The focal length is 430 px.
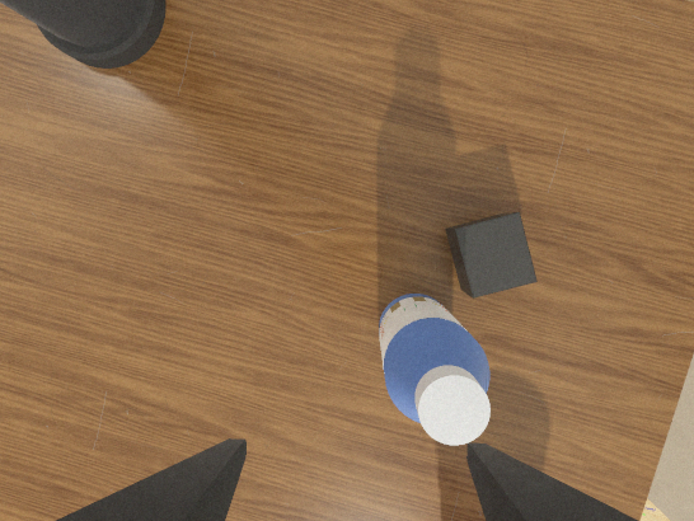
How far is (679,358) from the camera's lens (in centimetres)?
31.5

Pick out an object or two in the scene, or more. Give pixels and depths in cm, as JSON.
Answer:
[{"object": "bottle", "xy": [435, 369], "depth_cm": 19.3}, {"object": "block", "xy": [491, 254], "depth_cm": 27.8}]

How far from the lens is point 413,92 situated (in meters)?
0.31

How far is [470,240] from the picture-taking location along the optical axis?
0.28 m

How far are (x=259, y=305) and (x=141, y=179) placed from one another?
0.13m

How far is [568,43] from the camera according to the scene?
0.983 feet

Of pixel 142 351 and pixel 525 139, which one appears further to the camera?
pixel 142 351

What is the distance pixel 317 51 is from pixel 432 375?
241 mm

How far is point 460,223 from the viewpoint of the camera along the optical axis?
1.028 ft

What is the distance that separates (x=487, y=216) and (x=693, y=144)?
152 millimetres

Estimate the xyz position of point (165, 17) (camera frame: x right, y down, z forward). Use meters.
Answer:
(-0.133, -0.179, 0.309)

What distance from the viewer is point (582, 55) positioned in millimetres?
300

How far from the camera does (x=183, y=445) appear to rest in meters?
0.34

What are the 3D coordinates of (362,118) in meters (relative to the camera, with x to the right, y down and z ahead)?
(0.012, -0.103, 0.310)

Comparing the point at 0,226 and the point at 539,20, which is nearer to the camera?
the point at 539,20

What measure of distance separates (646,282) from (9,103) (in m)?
0.49

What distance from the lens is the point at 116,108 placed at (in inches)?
12.45

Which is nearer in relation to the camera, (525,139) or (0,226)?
(525,139)
